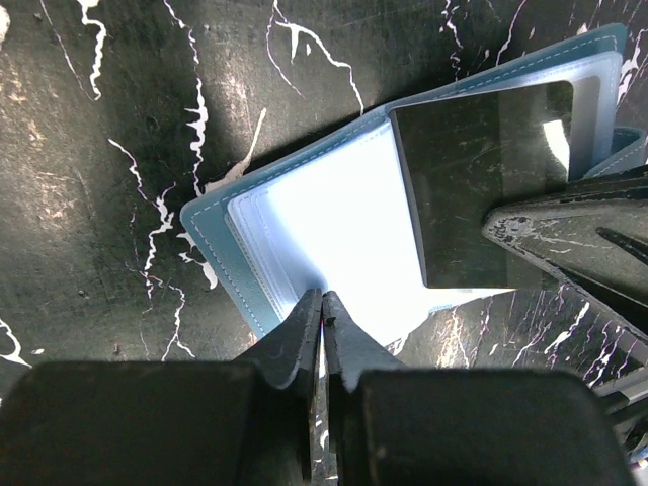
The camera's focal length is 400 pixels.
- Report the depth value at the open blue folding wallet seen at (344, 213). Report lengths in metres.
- Around 0.140 metres
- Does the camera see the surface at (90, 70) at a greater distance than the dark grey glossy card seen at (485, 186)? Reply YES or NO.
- NO
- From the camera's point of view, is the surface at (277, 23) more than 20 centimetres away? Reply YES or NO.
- NO
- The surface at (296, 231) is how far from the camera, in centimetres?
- Around 13.5 centimetres
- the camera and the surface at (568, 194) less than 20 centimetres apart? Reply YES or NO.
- YES
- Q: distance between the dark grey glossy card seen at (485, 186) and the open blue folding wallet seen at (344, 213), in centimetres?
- Around 5.0 centimetres
